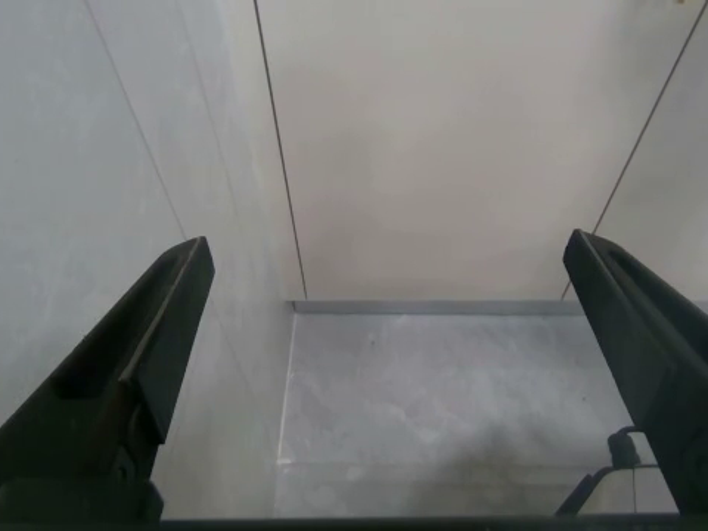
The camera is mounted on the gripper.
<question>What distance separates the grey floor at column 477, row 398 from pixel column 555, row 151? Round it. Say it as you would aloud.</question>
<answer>Fifteen inches</answer>
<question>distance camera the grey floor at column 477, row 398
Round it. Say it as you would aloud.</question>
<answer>Twenty-nine inches</answer>
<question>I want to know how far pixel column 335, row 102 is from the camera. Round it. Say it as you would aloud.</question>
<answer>Nineteen inches</answer>
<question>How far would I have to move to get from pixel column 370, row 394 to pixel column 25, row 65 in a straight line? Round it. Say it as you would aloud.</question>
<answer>Twenty-five inches</answer>
